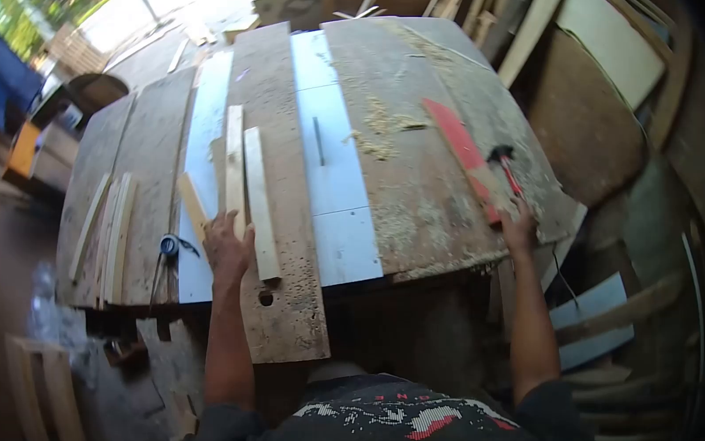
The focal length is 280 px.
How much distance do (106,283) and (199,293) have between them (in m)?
0.305

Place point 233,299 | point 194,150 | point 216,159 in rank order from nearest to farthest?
point 233,299 < point 216,159 < point 194,150

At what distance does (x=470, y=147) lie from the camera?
65.6 centimetres

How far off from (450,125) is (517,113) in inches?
11.13

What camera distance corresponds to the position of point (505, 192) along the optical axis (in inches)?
24.95

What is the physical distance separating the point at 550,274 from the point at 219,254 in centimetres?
126.0

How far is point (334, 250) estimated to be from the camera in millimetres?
586

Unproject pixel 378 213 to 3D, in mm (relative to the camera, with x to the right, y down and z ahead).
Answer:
(59, -16, 614)

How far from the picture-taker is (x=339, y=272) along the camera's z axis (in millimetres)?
571

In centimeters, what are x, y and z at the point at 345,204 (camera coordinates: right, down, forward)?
(-1.5, -3.7, 61.7)

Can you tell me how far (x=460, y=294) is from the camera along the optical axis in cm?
125.7

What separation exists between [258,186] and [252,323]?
0.306m

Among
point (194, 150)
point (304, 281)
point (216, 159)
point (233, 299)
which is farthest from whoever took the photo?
point (194, 150)

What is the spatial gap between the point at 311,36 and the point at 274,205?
27.67 inches

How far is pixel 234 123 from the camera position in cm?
65.9

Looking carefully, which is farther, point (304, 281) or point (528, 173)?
point (528, 173)

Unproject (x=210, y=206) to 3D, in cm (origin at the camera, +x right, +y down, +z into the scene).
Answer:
(-35.2, -3.6, 62.1)

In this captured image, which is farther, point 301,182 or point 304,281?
point 301,182

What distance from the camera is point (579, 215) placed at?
2.881 feet

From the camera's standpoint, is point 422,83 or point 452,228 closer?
point 452,228

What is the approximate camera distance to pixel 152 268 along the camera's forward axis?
0.566 meters

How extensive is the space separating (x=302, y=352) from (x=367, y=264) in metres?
0.227

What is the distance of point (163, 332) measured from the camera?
925 millimetres
